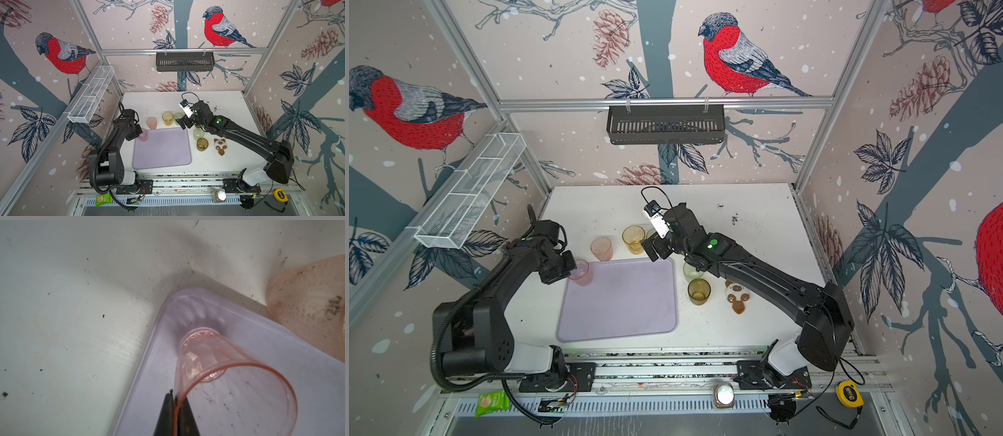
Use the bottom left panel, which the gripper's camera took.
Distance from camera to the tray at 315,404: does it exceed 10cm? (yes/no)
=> Yes.
